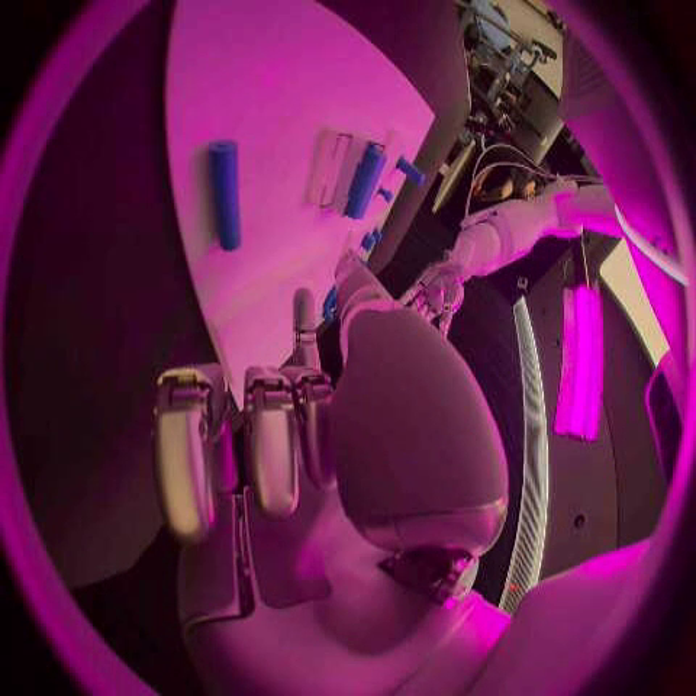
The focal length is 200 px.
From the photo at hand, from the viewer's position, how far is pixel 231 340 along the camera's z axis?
0.557 ft

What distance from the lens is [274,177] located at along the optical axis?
0.354 feet

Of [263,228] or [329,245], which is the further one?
[329,245]

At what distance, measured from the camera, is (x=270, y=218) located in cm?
12.8

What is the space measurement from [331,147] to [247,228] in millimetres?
78

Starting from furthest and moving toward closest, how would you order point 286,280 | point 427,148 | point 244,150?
point 427,148, point 286,280, point 244,150

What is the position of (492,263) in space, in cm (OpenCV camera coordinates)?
(33.5, -15.4, 35.1)

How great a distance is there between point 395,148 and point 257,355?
0.282 m

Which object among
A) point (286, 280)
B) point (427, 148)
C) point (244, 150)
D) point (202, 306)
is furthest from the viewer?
point (427, 148)

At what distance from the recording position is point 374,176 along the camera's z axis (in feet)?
0.490

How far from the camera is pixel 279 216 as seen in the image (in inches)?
5.31

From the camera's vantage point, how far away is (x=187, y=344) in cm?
12.4

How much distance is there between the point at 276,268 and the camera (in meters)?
0.172

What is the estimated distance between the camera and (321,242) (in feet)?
0.701

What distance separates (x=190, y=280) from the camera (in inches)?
3.88

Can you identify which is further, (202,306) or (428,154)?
(428,154)

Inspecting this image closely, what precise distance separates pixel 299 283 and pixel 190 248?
5.75 inches

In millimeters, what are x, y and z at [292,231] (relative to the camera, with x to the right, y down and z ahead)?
(-45, -83, 158)

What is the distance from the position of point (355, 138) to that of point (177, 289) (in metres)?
0.156

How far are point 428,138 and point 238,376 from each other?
456 mm

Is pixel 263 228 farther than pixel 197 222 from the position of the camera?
Yes

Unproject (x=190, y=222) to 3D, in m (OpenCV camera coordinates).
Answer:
(-0.082, -0.054, 0.078)
